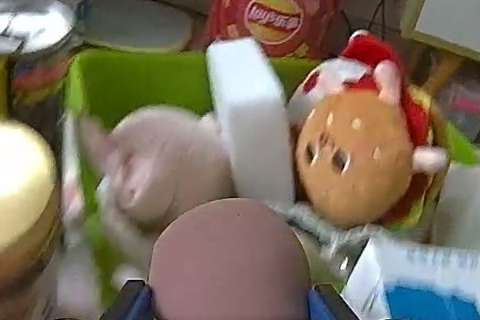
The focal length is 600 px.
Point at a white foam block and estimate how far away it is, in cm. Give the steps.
Location: (246, 88)
Opposite edges: (220, 128), (287, 117)
Size in pixels = sqrt((287 - 220)^2 + (128 - 117)^2) = 68 px
Real size: about 3.4 cm
Depth = focal length * real size / size in pixels = 600 * 3.4 / 68 = 30.0 cm
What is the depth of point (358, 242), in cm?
26.2
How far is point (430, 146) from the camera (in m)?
0.273
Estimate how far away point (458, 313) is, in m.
0.197
